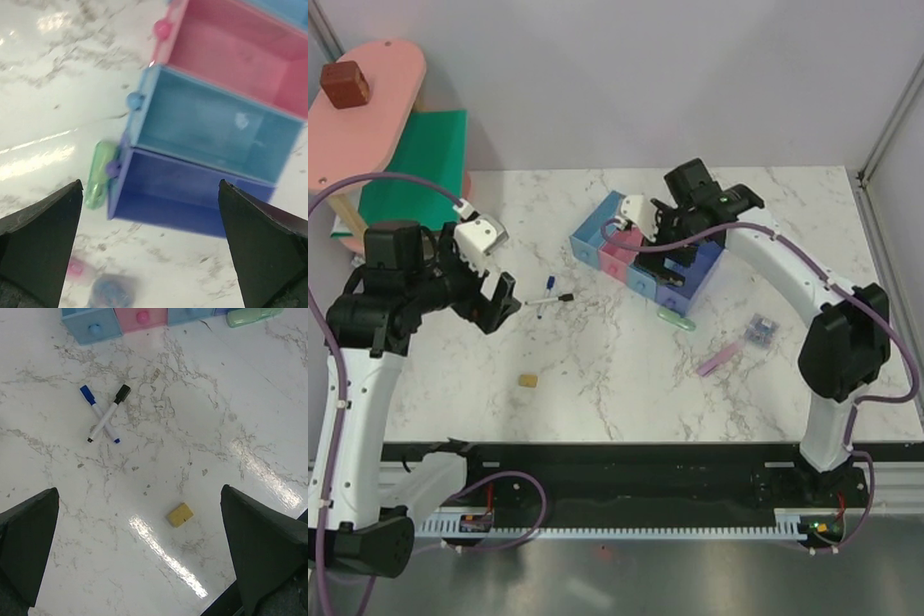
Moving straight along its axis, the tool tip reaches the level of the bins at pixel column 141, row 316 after 342 mm.
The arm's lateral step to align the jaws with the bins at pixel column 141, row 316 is 2 mm to the right.
